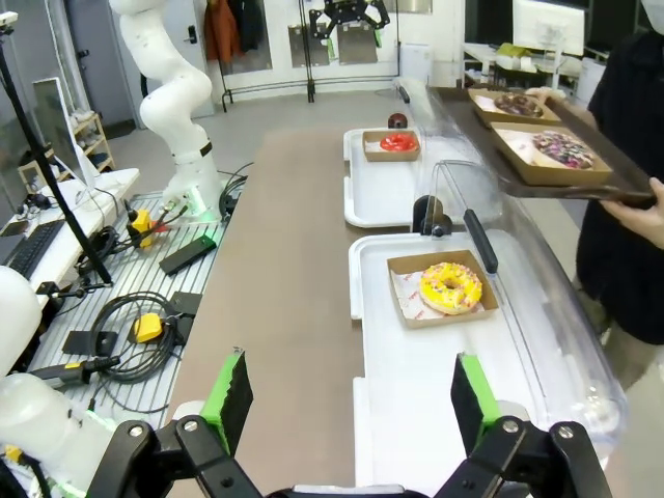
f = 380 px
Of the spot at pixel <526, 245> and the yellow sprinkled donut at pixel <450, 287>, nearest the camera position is the spot at pixel <526, 245>.
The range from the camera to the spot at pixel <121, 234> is 100.7 cm.
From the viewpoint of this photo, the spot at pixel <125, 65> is 341.1 cm away.
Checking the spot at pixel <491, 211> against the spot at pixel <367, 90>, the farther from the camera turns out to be the spot at pixel <367, 90>.
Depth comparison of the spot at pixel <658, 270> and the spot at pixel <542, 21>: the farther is the spot at pixel <542, 21>.
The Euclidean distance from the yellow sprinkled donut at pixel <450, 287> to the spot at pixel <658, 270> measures 35.3 cm.
